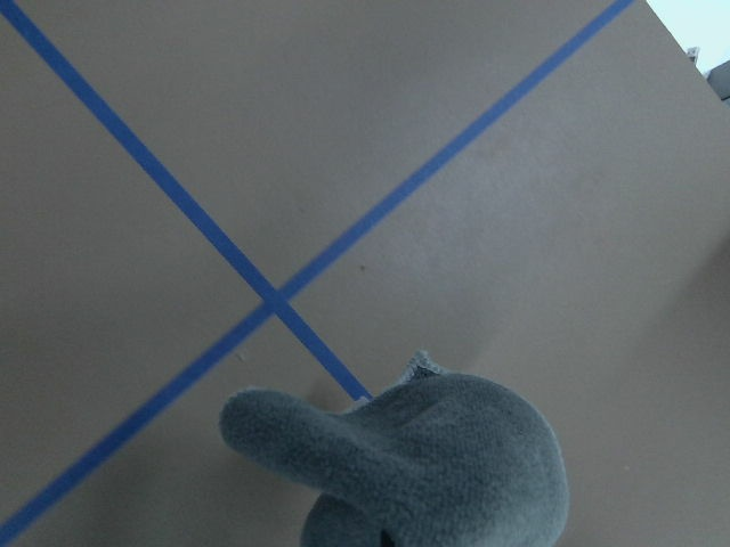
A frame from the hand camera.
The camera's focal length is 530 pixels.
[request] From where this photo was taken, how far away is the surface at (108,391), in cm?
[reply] 29.6 centimeters
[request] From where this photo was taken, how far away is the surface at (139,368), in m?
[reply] 0.301 meters
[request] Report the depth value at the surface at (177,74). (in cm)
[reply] 32.6 centimeters
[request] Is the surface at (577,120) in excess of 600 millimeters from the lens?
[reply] no
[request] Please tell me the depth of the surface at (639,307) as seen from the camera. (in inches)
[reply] 16.0 inches
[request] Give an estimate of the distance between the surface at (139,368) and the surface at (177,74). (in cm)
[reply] 18.0 centimeters
